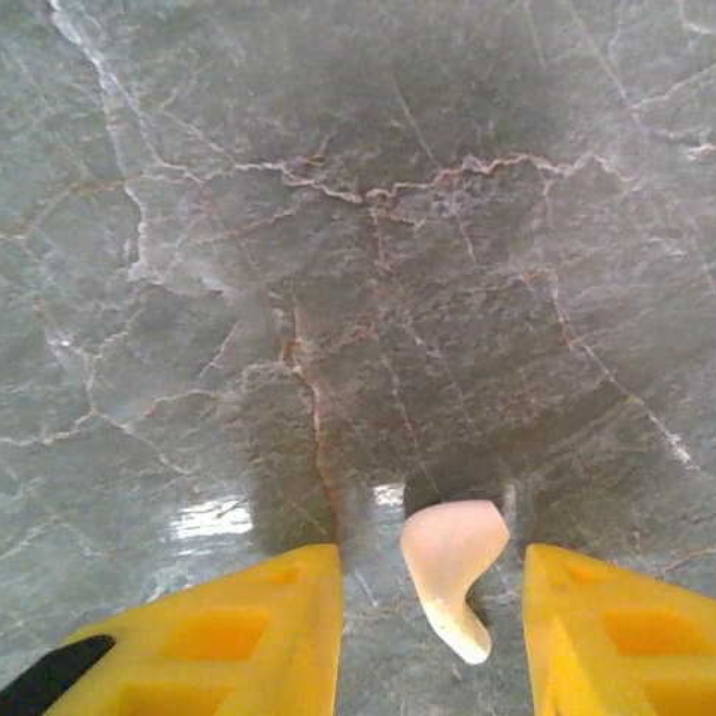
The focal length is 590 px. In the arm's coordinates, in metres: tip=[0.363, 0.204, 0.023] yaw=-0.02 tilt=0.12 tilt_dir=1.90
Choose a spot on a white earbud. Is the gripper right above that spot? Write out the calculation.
White earbud: at (452, 573)
Spot straight below the gripper: (434, 572)
Error right in the image ≈ 0.003 m
Error up in the image ≈ 0.001 m
Image right, in the arm's axes = (cos(yaw), sin(yaw)) = (cos(-0.02), sin(-0.02)) = (1.000, -0.020)
Image up, in the arm's axes = (-sin(yaw), cos(yaw)) = (0.020, 1.000)
Move = error right * image right + error up * image up = 0.003 * (1.000, -0.020) + 0.001 * (0.020, 1.000) = (0.003, 0.001) m
New position = tip + move = (0.363, 0.204) + (0.003, 0.001) = (0.366, 0.205) m
Distance to move = sqrt(0.003^2 + 0.001^2) = 0.003 m
Lined up (within 0.02 m)? 0.003 < 0.02, so yes
